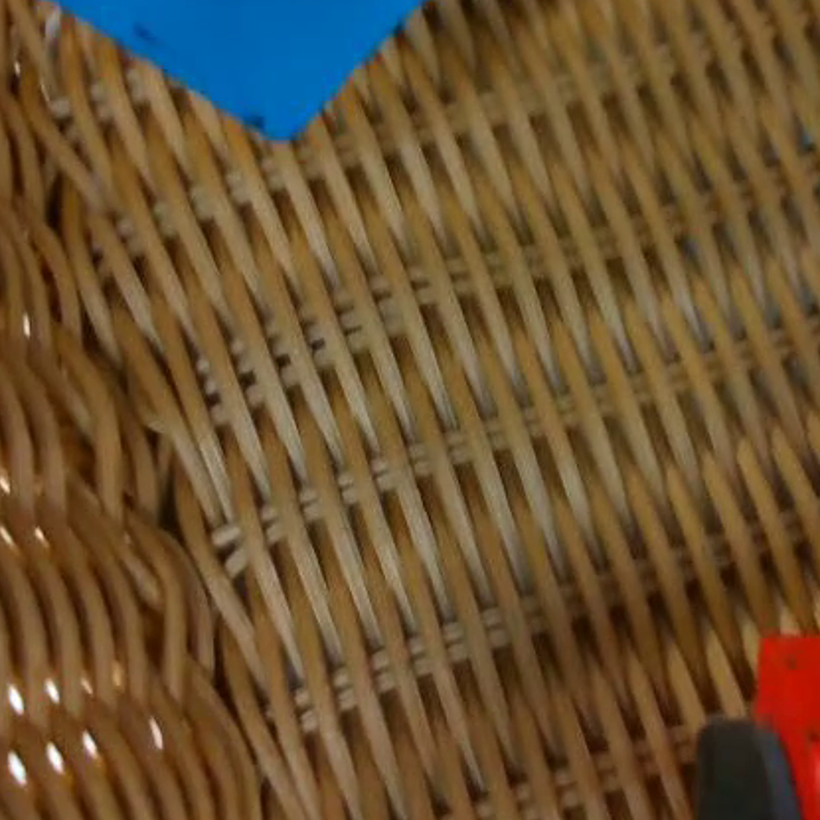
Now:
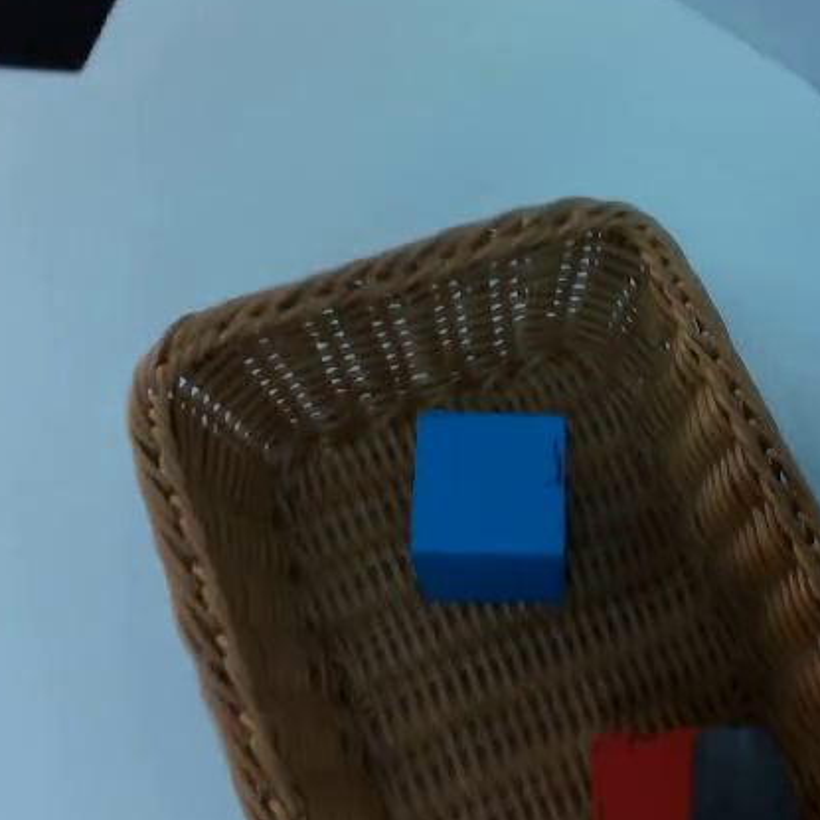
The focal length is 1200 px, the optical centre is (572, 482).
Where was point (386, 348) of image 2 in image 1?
out of view
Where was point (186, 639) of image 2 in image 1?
out of view
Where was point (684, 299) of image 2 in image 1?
out of view
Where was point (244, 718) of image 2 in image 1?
out of view
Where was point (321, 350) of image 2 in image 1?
out of view
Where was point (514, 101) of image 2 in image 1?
out of view
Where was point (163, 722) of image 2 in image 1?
out of view
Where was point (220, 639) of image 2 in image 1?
out of view
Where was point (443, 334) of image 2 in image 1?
out of view
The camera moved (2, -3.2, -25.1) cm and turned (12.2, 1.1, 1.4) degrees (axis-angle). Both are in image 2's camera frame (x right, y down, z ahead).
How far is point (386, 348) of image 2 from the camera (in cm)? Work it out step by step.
In image 1: out of view, so can't triangulate
Estimated depth: about 43.2 cm
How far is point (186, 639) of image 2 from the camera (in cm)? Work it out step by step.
In image 1: out of view, so can't triangulate
Estimated depth: about 36.2 cm
